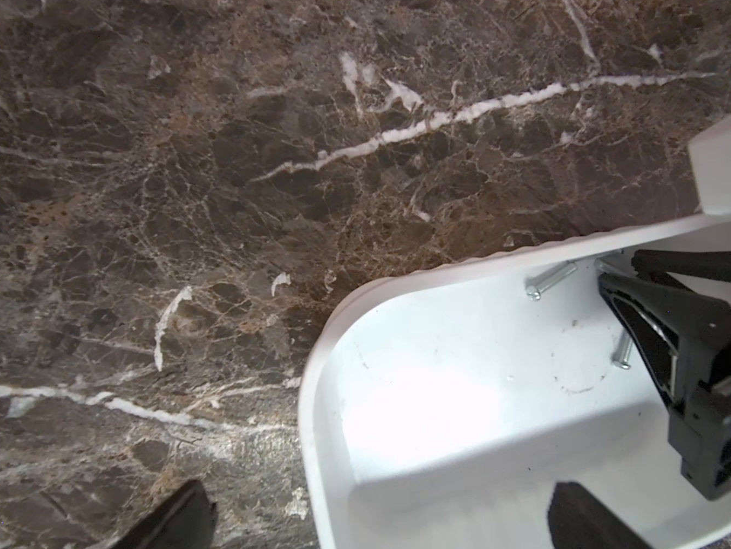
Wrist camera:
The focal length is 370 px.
distance camera the spot at <241, 34>
The spot at <241, 34> sits 6.8 inches from the camera.

What's the z-distance of the spot at <28, 501> from the camera?
From the viewpoint of this photo, the spot at <28, 501> is 7.0 inches away.

please estimate depth for the spot at <280, 290>
The spot at <280, 290> lies at roughly 7.4 inches from the camera.

Find the depth of the spot at <253, 233>.
The z-distance from the camera to the spot at <253, 233> is 7.2 inches.

Report the point-to-point distance between the spot at <280, 290> and the spot at <253, 233>.
The straight-line distance between the spot at <280, 290> and the spot at <253, 233> is 1.2 inches.

Estimate depth: the spot at <409, 103>.
The distance between the lens and the spot at <409, 103> is 7.4 inches.

